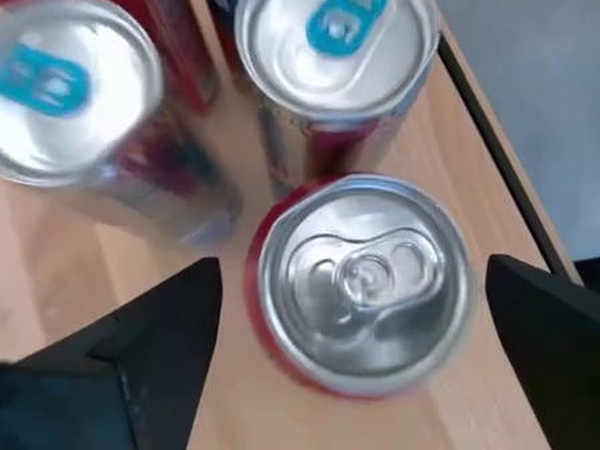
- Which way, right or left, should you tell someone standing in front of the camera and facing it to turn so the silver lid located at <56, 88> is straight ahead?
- right
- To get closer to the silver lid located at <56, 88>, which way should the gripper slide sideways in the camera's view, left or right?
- left
